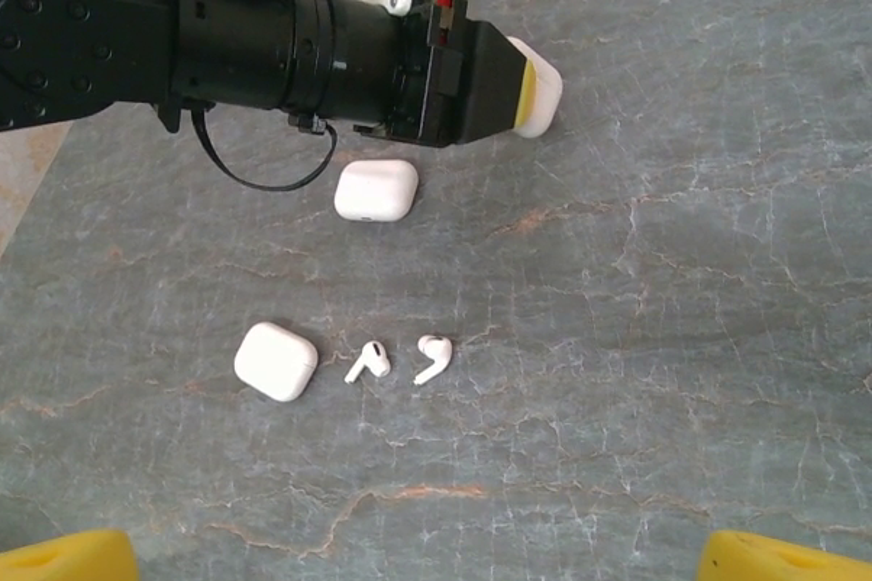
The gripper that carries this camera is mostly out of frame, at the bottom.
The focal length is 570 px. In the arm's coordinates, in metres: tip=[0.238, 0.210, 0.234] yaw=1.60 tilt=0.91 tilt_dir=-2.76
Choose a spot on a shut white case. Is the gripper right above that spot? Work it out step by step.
Shut white case: pixel (275, 361)
Going straight down, the gripper lands at: (594, 562)
Offset right in the image ≈ -0.186 m
Offset up in the image ≈ 0.125 m
Image right, in the arm's axes = (cos(yaw), sin(yaw)) = (cos(1.60), sin(1.60)) = (-0.029, 1.000)
Image up, in the arm's axes = (-sin(yaw), cos(yaw)) = (-1.000, -0.029)
Move = offset right × image right + offset up × image up = -0.186 × (-0.029, 1.000) + 0.125 × (-1.000, -0.029) = (-0.120, -0.190) m
Target = tip + move = (0.238, 0.210) + (-0.120, -0.190) = (0.118, 0.020) m
Distance to move = √((-0.120)² + (-0.190)²) = 0.225 m
Lined up (within 0.02 m)? 0.225 ≥ 0.02, so no
